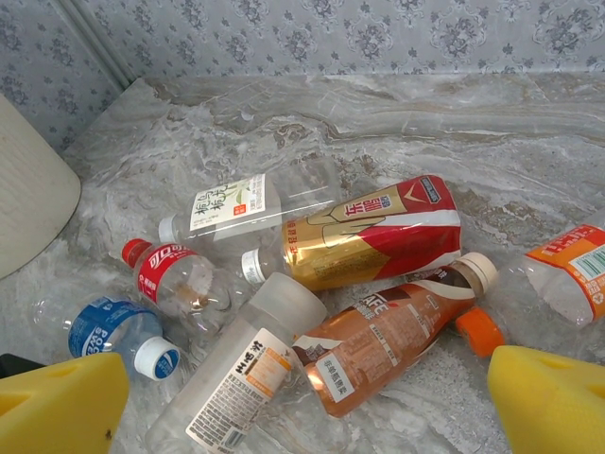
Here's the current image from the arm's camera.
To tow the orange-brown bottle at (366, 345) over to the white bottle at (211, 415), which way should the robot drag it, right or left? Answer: left
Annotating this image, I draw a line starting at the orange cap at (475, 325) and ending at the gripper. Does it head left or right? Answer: left
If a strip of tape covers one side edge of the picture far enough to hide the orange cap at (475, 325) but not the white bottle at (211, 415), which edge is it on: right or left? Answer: right
